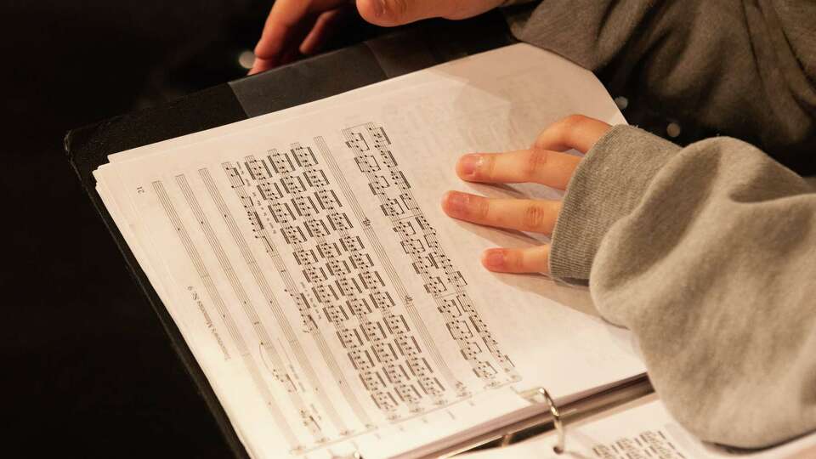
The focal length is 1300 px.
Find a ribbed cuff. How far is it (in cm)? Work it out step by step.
Pixel: (603, 196)
Edge pixels: (552, 274), (645, 132)
Span in pixels = sqrt((645 - 552)^2 + (274 - 132)^2) = 170 px
Actual span ≈ 9.6 cm
Distance = focal length * actual span / span in pixels = 1300 * 9.6 / 170 = 73.4 cm
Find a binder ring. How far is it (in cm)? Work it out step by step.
Pixel: (555, 421)
Edge pixels: (545, 388), (563, 450)
Span in pixels = sqrt((563 - 545)^2 + (450 - 388)^2) = 65 px
Actual span ≈ 3.3 cm
Distance = focal length * actual span / span in pixels = 1300 * 3.3 / 65 = 66.0 cm
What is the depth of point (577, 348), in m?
0.708
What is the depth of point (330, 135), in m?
0.770
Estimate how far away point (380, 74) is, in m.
0.816
